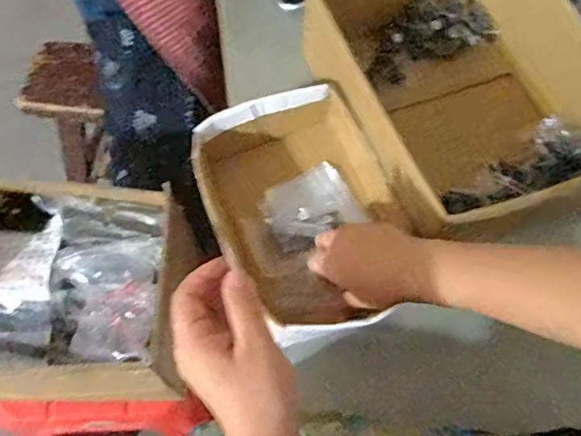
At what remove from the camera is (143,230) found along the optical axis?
2.561ft

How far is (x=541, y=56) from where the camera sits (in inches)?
26.27

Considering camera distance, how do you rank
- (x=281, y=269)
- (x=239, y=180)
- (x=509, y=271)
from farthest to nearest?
(x=239, y=180)
(x=281, y=269)
(x=509, y=271)

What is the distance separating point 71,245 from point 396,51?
493mm

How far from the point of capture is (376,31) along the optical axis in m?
0.713

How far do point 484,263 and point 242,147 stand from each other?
31.8 centimetres

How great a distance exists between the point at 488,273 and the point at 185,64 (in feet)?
1.939

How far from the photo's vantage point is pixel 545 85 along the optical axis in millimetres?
680

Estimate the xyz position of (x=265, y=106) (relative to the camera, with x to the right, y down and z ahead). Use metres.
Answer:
(-0.027, -0.121, 0.625)

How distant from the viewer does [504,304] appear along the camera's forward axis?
1.469 ft

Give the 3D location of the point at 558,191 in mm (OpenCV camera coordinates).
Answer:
(248, -24, 519)

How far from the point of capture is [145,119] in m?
0.922

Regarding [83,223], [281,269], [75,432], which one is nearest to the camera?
[281,269]

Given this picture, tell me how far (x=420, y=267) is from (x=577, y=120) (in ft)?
1.074

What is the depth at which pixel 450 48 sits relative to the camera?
0.718m

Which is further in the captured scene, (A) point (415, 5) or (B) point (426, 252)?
(A) point (415, 5)

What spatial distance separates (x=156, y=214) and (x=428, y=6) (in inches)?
17.62

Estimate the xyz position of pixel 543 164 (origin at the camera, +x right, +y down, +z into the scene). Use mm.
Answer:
(281, -60, 626)

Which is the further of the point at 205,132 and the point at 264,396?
the point at 205,132

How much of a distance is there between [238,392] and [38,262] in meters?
0.525

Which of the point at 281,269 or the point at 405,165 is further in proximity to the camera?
the point at 281,269

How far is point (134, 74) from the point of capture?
34.52 inches

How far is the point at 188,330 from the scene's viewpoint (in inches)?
14.02
